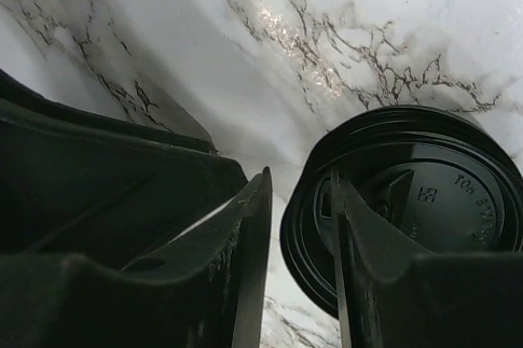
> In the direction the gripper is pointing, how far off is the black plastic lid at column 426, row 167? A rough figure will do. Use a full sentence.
The black plastic lid at column 426, row 167 lies ahead of the gripper tips, along the gripper axis, by 9 mm.
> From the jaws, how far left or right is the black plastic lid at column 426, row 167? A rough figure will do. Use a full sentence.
With respect to the gripper tips, the lateral displacement of the black plastic lid at column 426, row 167 is 47 mm to the right.
